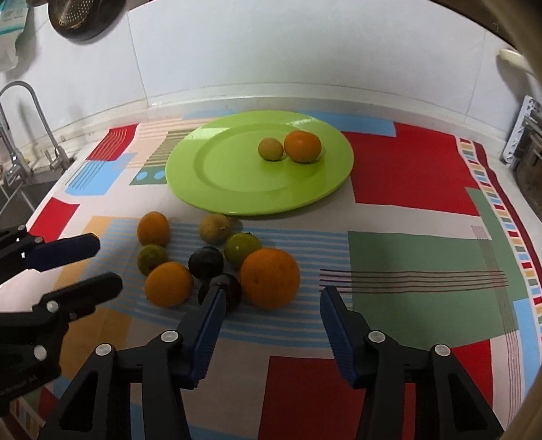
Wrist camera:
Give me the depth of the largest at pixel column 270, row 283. 137 mm
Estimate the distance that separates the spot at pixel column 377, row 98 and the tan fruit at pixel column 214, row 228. 317 mm
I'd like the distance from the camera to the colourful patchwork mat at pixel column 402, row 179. 245 mm
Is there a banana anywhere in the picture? No, there isn't
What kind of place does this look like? It looks like a kitchen counter beside a sink.
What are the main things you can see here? Fruits, a plate, a patterned cloth, a faucet and a gripper
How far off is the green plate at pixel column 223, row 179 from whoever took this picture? 249 mm
